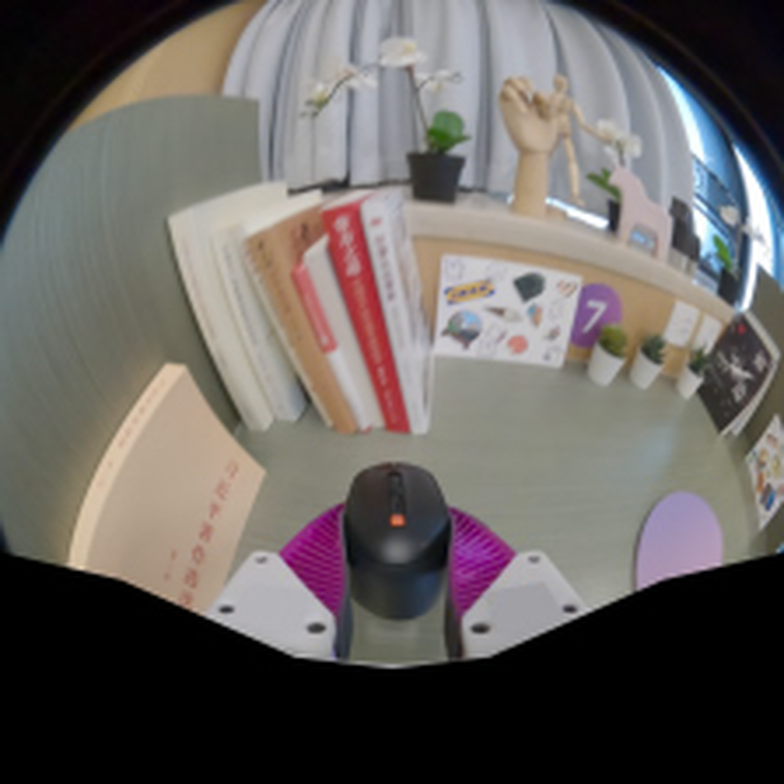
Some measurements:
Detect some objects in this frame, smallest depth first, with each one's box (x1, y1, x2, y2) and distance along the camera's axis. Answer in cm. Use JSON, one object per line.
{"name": "beige book", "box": [70, 364, 266, 612], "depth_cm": 17.4}
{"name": "white book", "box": [168, 186, 287, 430], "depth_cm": 18.7}
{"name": "beige book", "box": [245, 206, 357, 434], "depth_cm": 21.0}
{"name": "red book", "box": [322, 189, 410, 434], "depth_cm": 21.9}
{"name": "white book", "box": [304, 238, 385, 427], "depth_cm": 22.5}
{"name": "white book", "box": [360, 189, 434, 434], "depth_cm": 22.6}
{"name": "white book", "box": [214, 228, 308, 420], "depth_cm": 28.0}
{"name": "small potted plant", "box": [588, 326, 626, 385], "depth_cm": 37.9}
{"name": "purple round coaster", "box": [570, 284, 623, 346], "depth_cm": 38.3}
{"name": "small potted plant", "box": [630, 332, 665, 388], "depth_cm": 38.3}
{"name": "sticker sheet", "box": [434, 256, 581, 368], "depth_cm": 40.8}

